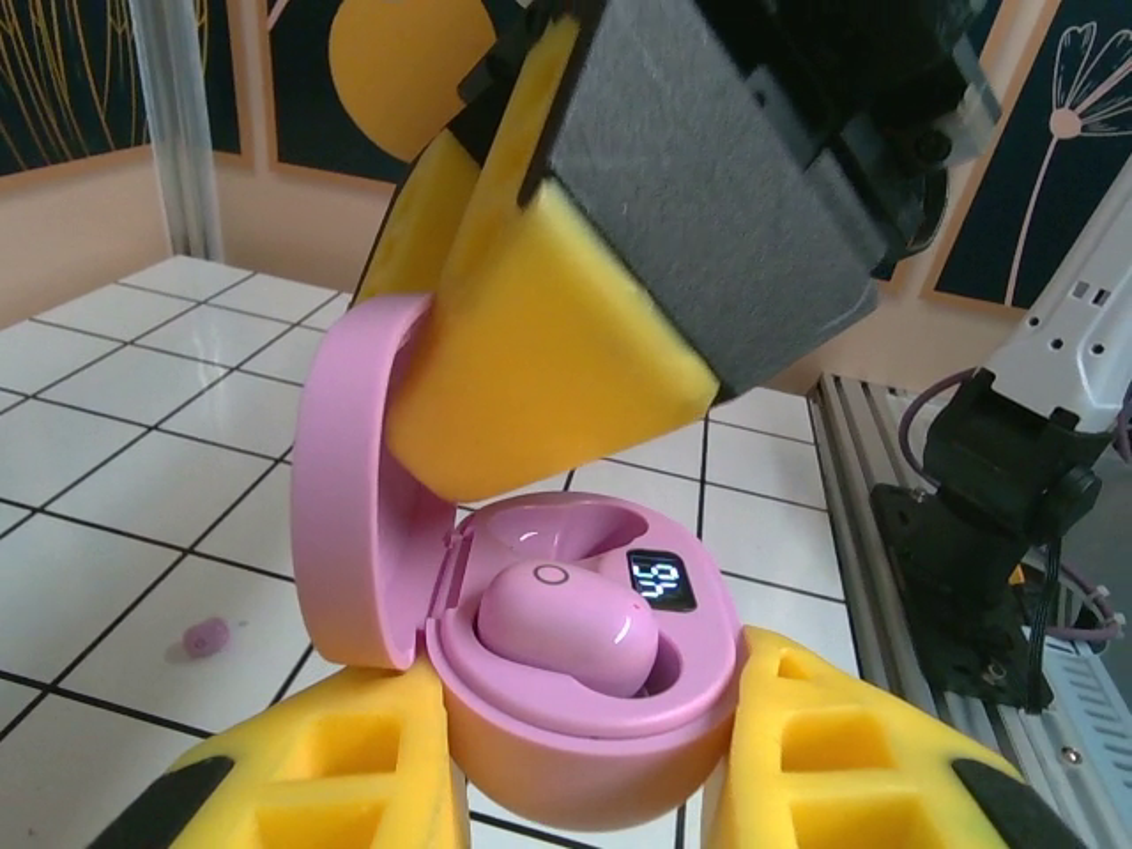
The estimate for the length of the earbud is 0.8 inches.
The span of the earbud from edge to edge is 0.5 inches.
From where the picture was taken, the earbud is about 3.0 inches away.
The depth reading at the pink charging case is 2.7 inches.
